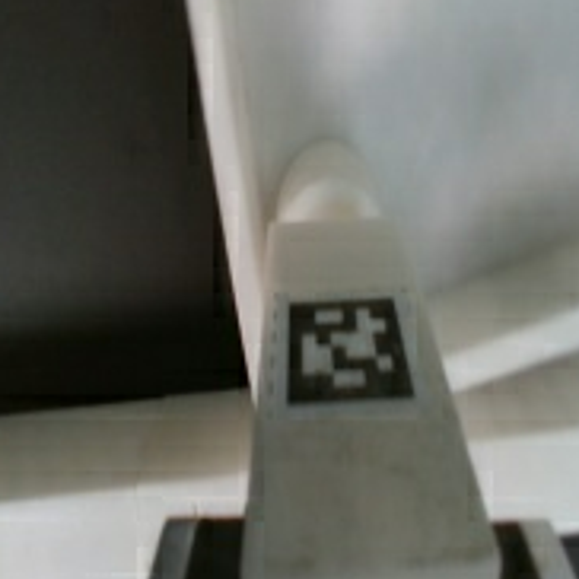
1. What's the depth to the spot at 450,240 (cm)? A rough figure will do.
~16cm.
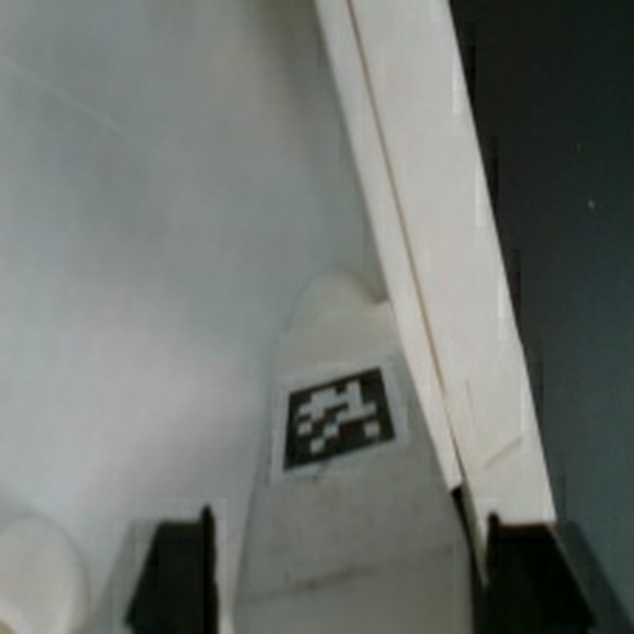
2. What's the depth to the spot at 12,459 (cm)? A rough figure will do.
~15cm.
